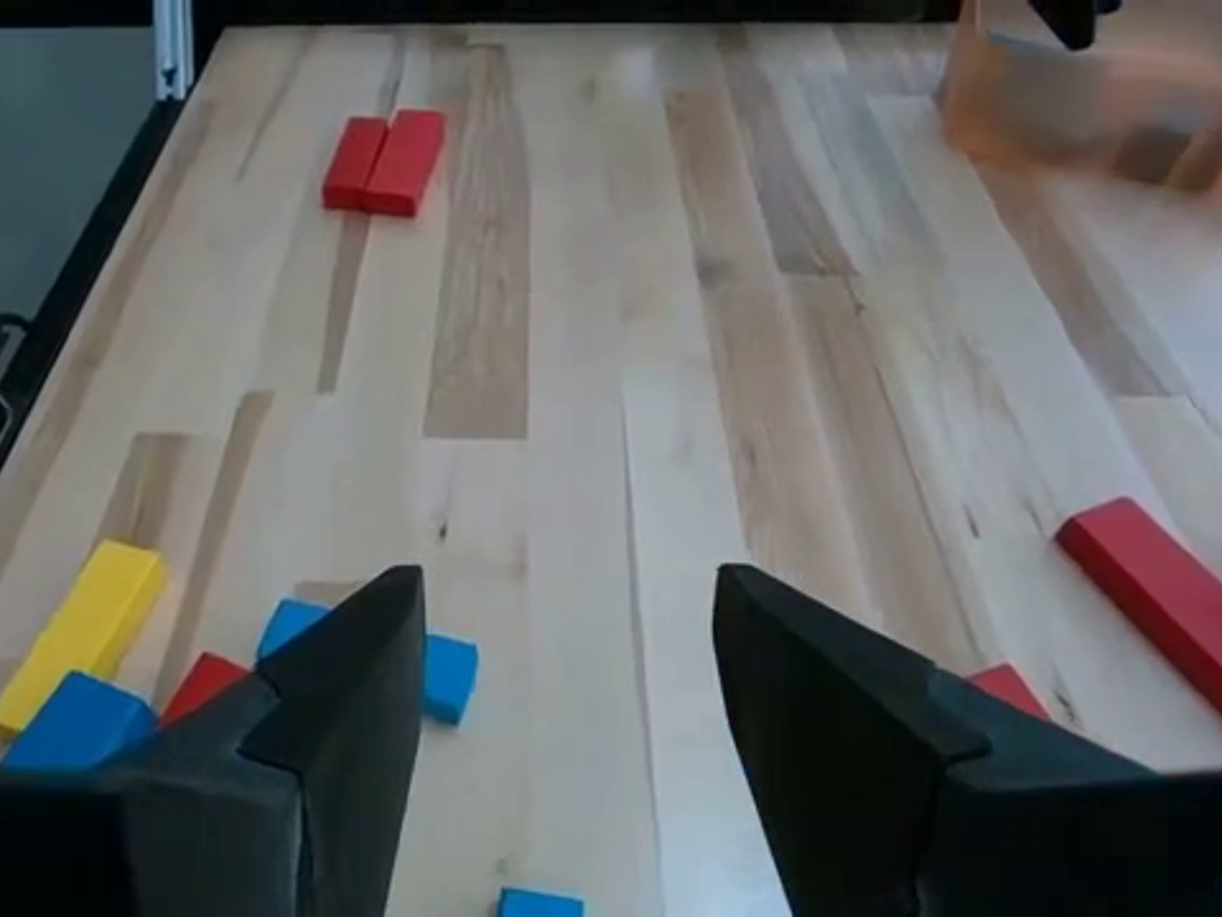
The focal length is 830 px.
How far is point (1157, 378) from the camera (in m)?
0.381
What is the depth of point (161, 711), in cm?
29.2
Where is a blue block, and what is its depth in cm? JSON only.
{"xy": [95, 717], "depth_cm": 26.2}
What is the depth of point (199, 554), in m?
0.332
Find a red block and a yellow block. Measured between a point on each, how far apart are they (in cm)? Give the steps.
Red block: at (1220, 645), depth ≈ 28.4 cm
Yellow block: at (82, 640), depth ≈ 29.3 cm
Offset across the image ≈ 39.8 cm
Depth offset = 29.3 - 28.4 = 0.9 cm
Total distance = sqrt(offset across the image^2 + depth offset^2) = sqrt(39.8^2 + 0.9^2) = 39.8 cm
